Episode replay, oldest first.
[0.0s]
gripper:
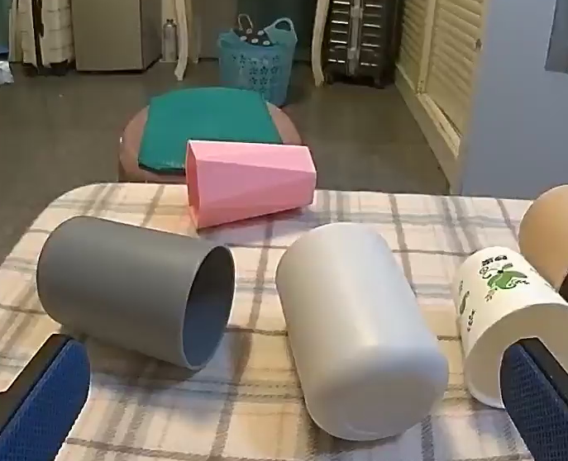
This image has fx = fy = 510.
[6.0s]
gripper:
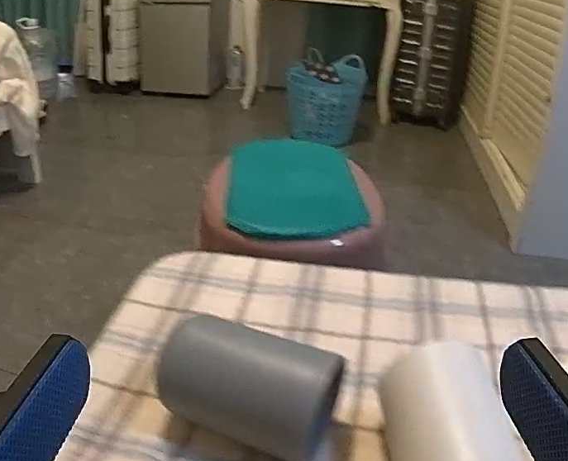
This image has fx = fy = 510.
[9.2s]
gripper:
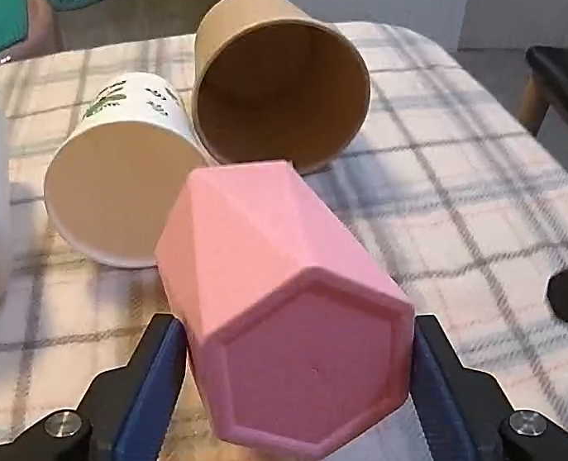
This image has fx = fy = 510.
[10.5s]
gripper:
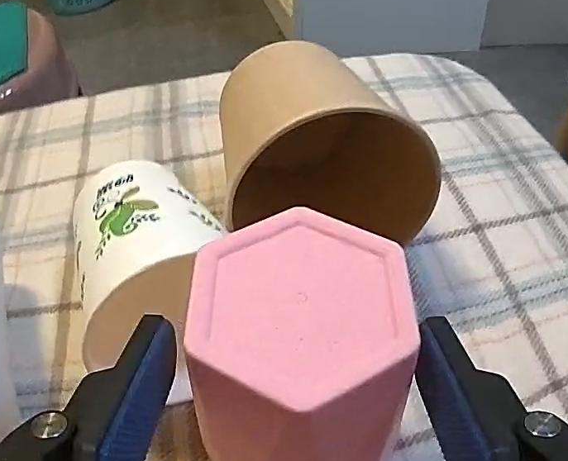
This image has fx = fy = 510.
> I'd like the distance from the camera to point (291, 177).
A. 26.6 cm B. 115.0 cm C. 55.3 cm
A
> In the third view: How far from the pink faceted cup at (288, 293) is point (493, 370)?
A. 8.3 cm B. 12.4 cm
B
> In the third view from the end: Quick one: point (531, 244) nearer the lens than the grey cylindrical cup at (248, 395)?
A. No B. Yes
A
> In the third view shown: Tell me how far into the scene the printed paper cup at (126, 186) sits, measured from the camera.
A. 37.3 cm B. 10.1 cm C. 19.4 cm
C
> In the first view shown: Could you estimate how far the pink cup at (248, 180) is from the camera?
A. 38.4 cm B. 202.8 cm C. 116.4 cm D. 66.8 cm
A
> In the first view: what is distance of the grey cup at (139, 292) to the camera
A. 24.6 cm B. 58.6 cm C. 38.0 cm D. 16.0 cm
A
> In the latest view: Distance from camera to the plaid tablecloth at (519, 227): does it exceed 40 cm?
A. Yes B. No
B
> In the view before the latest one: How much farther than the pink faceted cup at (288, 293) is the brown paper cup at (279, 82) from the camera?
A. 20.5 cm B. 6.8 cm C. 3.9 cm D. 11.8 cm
A
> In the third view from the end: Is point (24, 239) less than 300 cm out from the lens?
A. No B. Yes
B
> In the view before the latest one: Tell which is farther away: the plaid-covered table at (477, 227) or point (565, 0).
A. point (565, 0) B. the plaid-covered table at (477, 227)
A
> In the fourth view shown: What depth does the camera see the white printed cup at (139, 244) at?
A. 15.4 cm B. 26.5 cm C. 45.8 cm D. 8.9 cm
A
